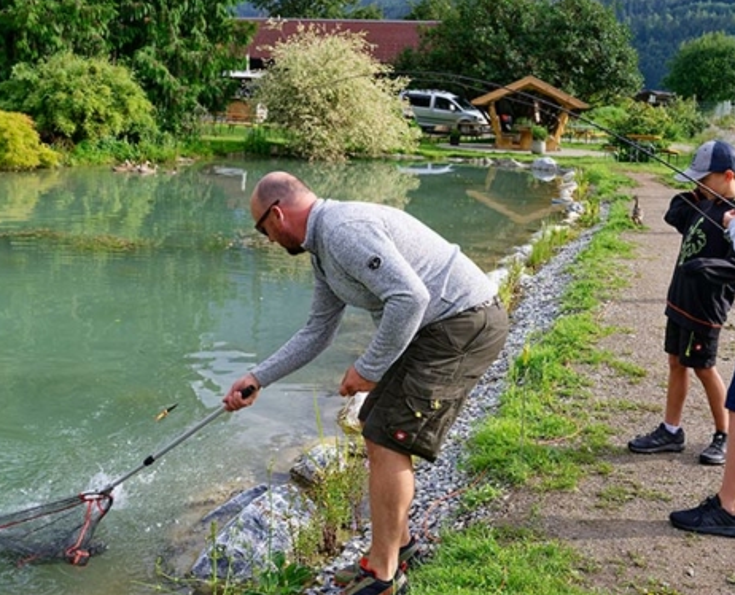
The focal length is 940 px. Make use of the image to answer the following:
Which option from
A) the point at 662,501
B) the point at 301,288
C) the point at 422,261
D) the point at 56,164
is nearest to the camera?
the point at 422,261

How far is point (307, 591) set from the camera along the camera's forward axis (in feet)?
13.3

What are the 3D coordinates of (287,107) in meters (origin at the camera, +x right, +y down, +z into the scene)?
(-2.48, -5.89, 28.70)

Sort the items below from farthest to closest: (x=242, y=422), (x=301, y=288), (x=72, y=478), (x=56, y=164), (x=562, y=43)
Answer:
1. (x=562, y=43)
2. (x=56, y=164)
3. (x=301, y=288)
4. (x=242, y=422)
5. (x=72, y=478)

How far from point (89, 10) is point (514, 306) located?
20.5 meters

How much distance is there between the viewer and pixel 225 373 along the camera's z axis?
7.80m

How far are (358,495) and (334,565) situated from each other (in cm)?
98

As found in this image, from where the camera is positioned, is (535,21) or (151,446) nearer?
(151,446)

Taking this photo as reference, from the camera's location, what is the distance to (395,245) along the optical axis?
3388 mm

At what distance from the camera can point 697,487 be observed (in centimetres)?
460

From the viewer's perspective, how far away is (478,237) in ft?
49.3

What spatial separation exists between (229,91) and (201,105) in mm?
1083

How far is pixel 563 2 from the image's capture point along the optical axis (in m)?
38.8

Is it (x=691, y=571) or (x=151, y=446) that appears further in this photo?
(x=151, y=446)

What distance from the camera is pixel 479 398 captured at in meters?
6.57

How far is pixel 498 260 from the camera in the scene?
1299 cm

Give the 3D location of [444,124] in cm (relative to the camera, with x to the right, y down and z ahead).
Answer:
(310, -691, 3702)

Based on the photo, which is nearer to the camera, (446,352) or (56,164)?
(446,352)

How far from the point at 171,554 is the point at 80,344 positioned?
13.4 ft

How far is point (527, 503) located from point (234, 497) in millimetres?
1698

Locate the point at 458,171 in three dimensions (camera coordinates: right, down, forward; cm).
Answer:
(266, -367, 2690)

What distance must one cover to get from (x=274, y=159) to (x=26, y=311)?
1970cm

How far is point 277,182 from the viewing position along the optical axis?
11.2ft
